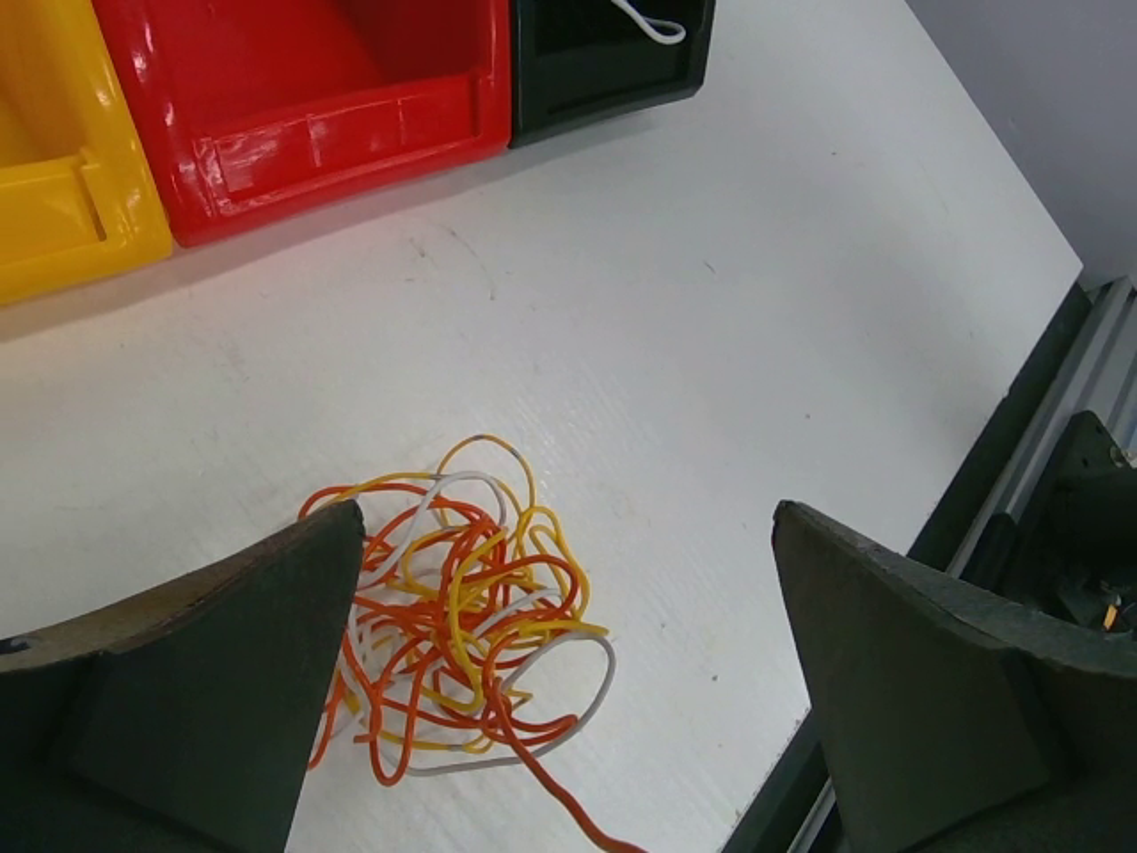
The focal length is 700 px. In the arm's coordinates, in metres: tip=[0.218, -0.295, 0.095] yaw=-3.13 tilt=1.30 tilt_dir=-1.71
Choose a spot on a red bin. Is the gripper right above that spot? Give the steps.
Red bin: pixel (329, 111)
Spot straight below the gripper: (457, 571)
Error right in the image ≈ -0.058 m
Error up in the image ≈ 0.122 m
Image right, in the arm's axes = (cos(yaw), sin(yaw)) = (cos(-3.13), sin(-3.13)) = (-1.000, -0.012)
Image up, in the arm's axes = (-sin(yaw), cos(yaw)) = (0.012, -1.000)
Move = error right × image right + error up × image up = -0.058 × (-1.000, -0.012) + 0.122 × (0.012, -1.000) = (0.059, -0.121) m
Goal = tip + move = (0.218, -0.295) + (0.059, -0.121) = (0.277, -0.416) m
Distance to move = √(0.059² + (-0.121)²) = 0.135 m
Lined up (within 0.02 m)? 0.135 ≥ 0.02, so no
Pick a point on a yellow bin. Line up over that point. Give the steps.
Yellow bin: pixel (80, 208)
Spot straight below the gripper: (457, 571)
Error right in the image ≈ -0.107 m
Error up in the image ≈ 0.072 m
Image right, in the arm's axes = (cos(yaw), sin(yaw)) = (cos(-3.13), sin(-3.13)) = (-1.000, -0.012)
Image up, in the arm's axes = (-sin(yaw), cos(yaw)) = (0.012, -1.000)
Move = error right × image right + error up × image up = -0.107 × (-1.000, -0.012) + 0.072 × (0.012, -1.000) = (0.108, -0.071) m
Goal = tip + move = (0.218, -0.295) + (0.108, -0.071) = (0.326, -0.366) m
Distance to move = √(0.108² + (-0.071)²) = 0.129 m
Lined up before the move (within 0.02 m)? 0.129 ≥ 0.02, so no
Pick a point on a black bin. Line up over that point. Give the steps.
Black bin: pixel (587, 66)
Spot straight below the gripper: (457, 571)
Error right in the image ≈ 0.028 m
Error up in the image ≈ 0.189 m
Image right, in the arm's axes = (cos(yaw), sin(yaw)) = (cos(-3.13), sin(-3.13)) = (-1.000, -0.012)
Image up, in the arm's axes = (-sin(yaw), cos(yaw)) = (0.012, -1.000)
Move = error right × image right + error up × image up = 0.028 × (-1.000, -0.012) + 0.189 × (0.012, -1.000) = (-0.026, -0.189) m
Goal = tip + move = (0.218, -0.295) + (-0.026, -0.189) = (0.192, -0.484) m
Distance to move = √((-0.026)² + (-0.189)²) = 0.191 m
Lined up before the move (within 0.02 m)? 0.191 ≥ 0.02, so no
